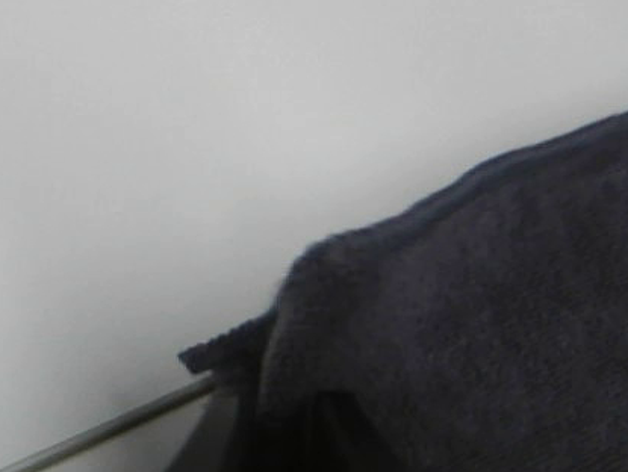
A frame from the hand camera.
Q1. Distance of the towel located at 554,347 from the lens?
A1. approximately 7.4 inches

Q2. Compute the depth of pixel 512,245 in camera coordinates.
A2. approximately 7.7 inches

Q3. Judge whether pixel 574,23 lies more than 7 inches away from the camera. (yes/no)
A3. yes

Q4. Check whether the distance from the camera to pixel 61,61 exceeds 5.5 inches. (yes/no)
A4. yes

